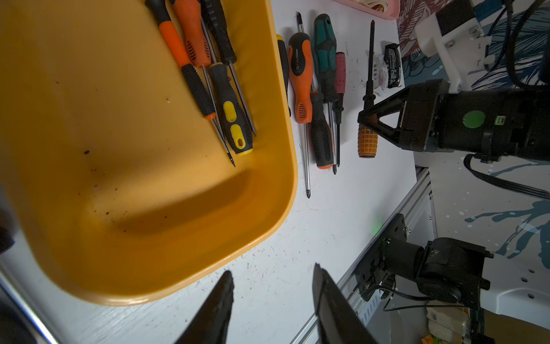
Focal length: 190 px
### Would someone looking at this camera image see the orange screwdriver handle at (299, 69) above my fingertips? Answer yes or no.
Yes.

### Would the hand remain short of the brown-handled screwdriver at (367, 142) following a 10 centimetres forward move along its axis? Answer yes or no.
Yes

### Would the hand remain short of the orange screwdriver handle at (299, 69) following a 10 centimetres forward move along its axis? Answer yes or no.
Yes

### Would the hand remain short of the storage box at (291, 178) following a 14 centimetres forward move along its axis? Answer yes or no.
No

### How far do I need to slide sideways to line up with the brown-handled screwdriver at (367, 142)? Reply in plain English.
Compared with the fingertips, the brown-handled screwdriver at (367, 142) sits off to the side by 13 centimetres right.

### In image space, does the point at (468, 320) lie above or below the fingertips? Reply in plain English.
In the 2D image, the point at (468, 320) is below the fingertips.

